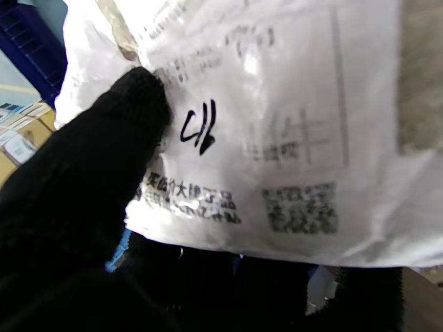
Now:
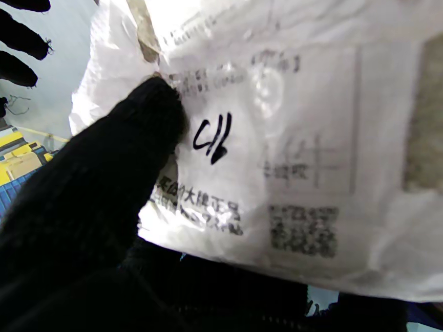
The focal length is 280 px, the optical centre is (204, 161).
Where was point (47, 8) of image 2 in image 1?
out of view
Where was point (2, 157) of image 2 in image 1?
out of view
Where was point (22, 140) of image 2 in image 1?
out of view
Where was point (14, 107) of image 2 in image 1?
out of view
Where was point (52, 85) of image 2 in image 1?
out of view
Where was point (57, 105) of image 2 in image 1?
out of view
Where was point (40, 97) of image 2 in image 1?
out of view
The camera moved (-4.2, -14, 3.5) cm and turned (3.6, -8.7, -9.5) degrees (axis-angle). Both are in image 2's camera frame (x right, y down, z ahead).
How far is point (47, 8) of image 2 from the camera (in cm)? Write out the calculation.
Match in image 1: out of view, so can't triangulate
Depth by eye: about 23.9 cm
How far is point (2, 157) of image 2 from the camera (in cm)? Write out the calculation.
Match in image 1: out of view, so can't triangulate
Depth by eye: about 55.4 cm
